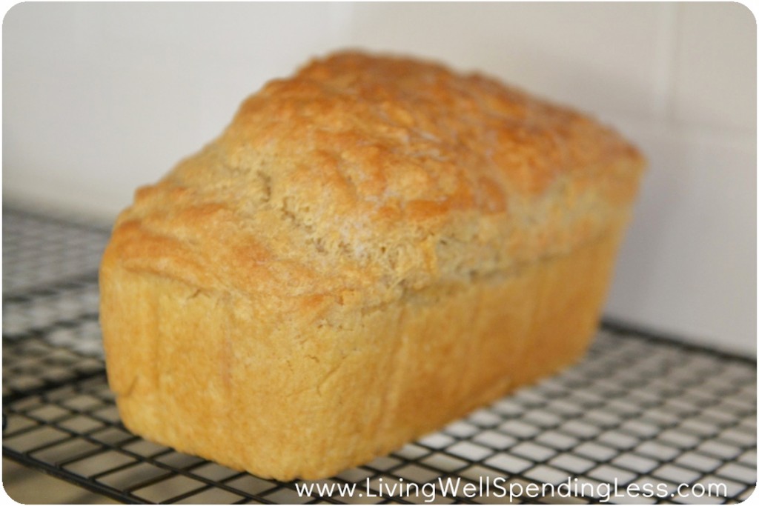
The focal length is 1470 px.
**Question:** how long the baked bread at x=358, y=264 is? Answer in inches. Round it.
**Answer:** 9

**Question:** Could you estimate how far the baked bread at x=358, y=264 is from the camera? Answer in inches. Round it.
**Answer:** 22

